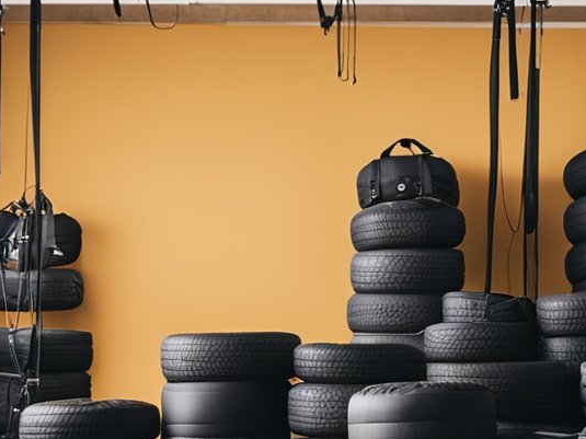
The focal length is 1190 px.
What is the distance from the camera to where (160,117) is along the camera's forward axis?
9.53 m

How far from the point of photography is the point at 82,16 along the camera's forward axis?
31.7ft

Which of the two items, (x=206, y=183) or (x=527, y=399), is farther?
(x=206, y=183)

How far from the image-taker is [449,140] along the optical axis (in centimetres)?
945

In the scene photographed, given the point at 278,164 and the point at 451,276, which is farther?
the point at 278,164

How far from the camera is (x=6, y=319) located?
8921mm

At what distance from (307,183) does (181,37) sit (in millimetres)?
1555

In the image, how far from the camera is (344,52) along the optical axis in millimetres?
9563

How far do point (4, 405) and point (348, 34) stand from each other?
14.1 ft

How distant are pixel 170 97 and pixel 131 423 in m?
4.36

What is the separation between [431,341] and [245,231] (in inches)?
142

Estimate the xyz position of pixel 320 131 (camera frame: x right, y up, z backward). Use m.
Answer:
(0.22, 0.69, -9.47)

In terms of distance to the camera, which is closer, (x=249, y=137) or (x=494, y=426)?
(x=494, y=426)

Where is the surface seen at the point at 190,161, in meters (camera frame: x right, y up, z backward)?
(-0.82, 0.46, -9.48)

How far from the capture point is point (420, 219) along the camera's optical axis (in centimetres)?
778

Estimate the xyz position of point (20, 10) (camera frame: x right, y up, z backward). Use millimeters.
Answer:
(-2204, 1689, -9725)

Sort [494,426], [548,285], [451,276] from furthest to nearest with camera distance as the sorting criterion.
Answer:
1. [548,285]
2. [451,276]
3. [494,426]

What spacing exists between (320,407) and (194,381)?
2.30ft

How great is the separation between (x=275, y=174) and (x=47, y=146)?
1827mm

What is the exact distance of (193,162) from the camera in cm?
948

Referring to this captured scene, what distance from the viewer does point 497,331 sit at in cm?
588

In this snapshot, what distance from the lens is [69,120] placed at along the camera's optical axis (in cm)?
953

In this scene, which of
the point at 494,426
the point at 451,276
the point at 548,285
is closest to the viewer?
the point at 494,426
